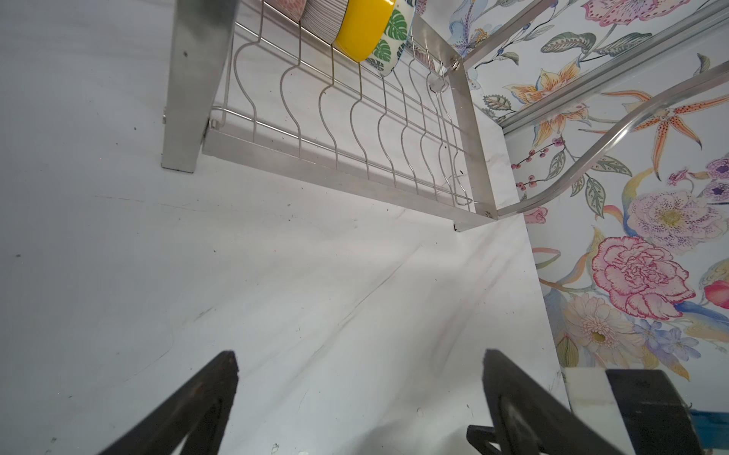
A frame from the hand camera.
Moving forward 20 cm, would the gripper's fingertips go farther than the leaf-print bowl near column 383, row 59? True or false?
false
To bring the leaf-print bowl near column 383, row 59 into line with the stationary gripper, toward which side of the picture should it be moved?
left
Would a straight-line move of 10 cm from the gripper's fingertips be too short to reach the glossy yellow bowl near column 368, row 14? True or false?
true
